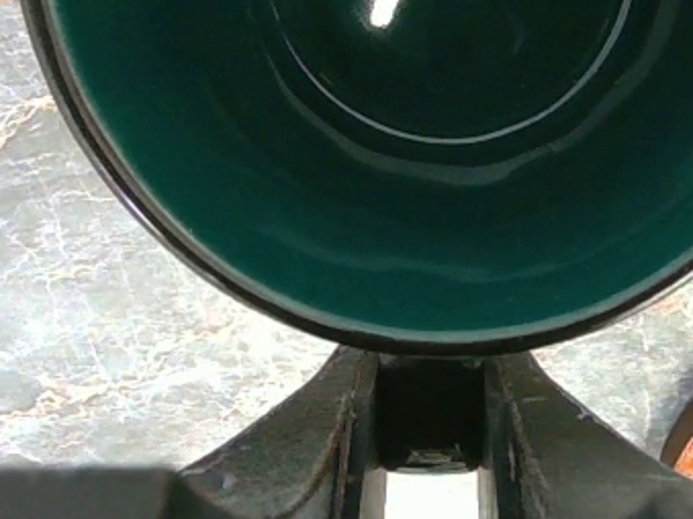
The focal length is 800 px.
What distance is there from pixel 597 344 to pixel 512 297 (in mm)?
104

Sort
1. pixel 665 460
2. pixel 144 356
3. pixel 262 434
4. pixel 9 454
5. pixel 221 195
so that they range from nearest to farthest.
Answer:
pixel 262 434 < pixel 221 195 < pixel 665 460 < pixel 144 356 < pixel 9 454

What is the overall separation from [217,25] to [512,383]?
0.080 meters

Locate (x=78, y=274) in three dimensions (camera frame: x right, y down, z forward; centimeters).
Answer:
(-6.9, 0.4, 21.9)

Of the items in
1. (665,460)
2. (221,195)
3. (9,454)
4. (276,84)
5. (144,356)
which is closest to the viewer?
(221,195)

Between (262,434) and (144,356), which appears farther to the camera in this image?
(144,356)

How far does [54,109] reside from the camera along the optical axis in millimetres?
201

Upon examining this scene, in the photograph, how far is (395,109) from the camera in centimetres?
16.3

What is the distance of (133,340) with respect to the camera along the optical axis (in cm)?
22.3

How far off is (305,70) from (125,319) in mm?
95

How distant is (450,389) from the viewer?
4.66 inches

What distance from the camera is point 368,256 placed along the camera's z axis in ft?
0.380

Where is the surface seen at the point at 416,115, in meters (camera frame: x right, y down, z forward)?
(0.014, -0.029, 0.162)

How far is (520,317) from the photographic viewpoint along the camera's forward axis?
0.324 ft

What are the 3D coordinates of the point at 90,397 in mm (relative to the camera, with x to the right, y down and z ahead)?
(-70, 38, 234)

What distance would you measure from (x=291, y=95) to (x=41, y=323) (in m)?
0.113

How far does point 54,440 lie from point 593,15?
0.189m

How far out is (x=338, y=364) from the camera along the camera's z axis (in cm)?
11.6

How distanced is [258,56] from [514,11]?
0.167 feet

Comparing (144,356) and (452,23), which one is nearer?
(452,23)

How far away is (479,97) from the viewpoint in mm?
160

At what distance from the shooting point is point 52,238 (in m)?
0.216

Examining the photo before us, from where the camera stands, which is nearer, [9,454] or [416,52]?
[416,52]
